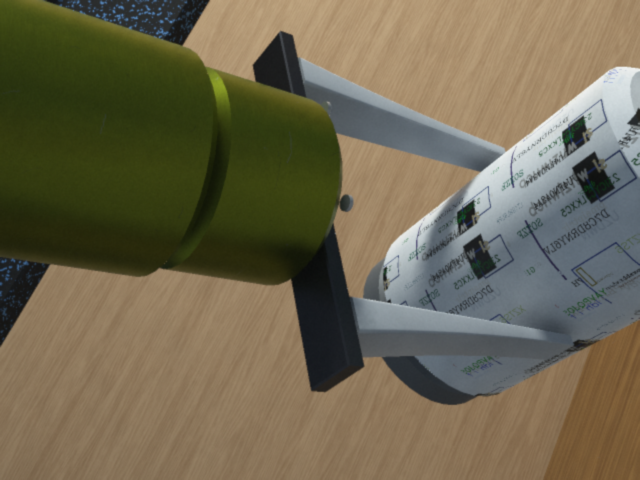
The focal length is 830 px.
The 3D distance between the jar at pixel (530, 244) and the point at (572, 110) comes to 48 millimetres.
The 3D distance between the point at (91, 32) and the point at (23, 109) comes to 30 millimetres.
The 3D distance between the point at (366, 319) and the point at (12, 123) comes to 108 millimetres.
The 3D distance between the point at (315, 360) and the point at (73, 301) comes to 1280 millimetres.
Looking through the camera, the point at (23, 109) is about 179 millimetres away.
